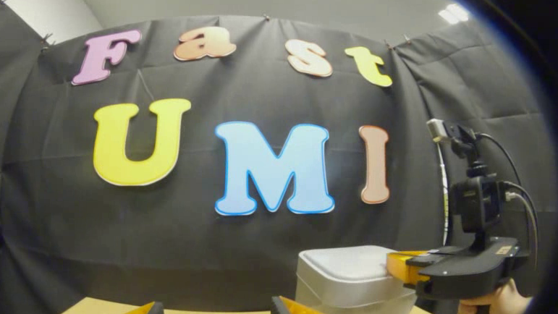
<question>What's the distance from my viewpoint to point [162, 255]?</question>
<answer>58.9 centimetres</answer>
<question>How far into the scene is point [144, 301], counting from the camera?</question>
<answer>53.2 centimetres</answer>
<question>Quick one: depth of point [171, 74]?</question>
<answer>75.8 centimetres</answer>
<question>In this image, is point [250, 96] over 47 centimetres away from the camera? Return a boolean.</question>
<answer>True</answer>
